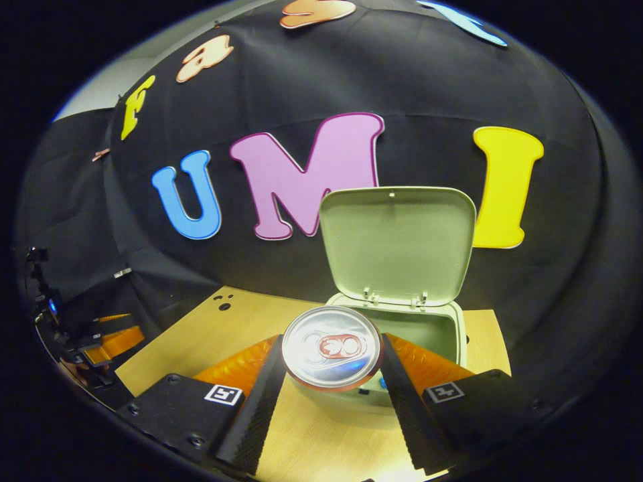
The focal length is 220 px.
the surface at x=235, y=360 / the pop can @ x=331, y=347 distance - 5.9 cm.
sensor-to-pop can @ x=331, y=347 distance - 11.5 cm.
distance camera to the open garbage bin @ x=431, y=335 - 30.4 cm.
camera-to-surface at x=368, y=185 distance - 38.7 cm.
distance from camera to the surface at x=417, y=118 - 29.0 cm.
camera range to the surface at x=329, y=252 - 30.3 cm.
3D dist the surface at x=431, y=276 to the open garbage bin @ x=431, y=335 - 15.2 cm.
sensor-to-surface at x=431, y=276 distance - 25.0 cm.
